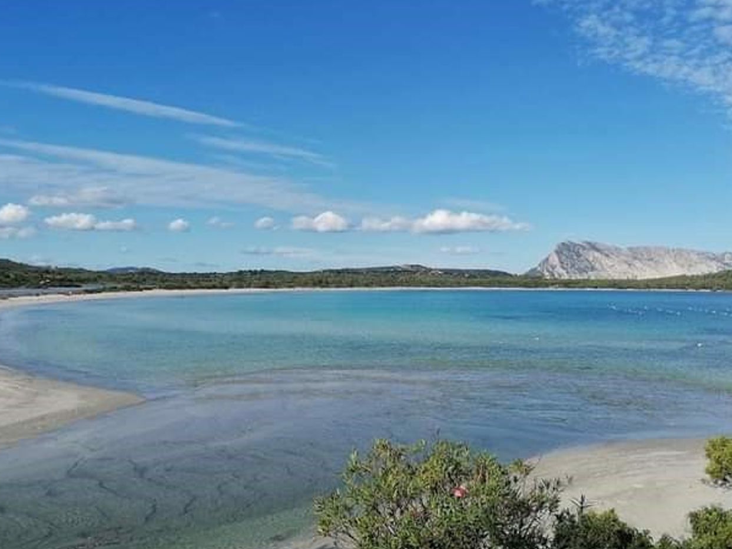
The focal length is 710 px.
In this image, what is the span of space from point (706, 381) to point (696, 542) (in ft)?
97.8

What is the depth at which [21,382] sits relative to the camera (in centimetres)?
3064

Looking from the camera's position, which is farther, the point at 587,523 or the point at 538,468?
the point at 538,468

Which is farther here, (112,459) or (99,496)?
(112,459)

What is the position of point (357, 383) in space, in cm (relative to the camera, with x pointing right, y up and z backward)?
(-38, -505, -3293)

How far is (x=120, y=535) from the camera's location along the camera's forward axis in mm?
13527

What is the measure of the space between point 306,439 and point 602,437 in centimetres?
919

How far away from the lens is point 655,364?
140 feet

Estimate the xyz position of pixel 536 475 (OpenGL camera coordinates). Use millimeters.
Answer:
(4210, -4949, -17614)

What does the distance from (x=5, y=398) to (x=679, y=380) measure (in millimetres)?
30509

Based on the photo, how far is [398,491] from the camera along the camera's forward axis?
645cm

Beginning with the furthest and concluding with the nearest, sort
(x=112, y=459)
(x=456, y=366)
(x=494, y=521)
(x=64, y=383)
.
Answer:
1. (x=456, y=366)
2. (x=64, y=383)
3. (x=112, y=459)
4. (x=494, y=521)

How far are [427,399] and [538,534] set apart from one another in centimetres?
2212

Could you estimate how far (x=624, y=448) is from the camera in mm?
20836

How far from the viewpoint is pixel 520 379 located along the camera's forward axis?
3476cm

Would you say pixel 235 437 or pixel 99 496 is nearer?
pixel 99 496

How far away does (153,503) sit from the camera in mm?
15364

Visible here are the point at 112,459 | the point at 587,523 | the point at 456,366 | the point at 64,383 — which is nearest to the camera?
the point at 587,523

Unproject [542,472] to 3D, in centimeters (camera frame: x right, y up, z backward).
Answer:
(444, -497, -1796)

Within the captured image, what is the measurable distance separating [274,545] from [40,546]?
13.9ft

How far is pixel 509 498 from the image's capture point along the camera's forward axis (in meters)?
6.45

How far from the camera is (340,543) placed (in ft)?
42.1

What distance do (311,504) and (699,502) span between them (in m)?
8.25
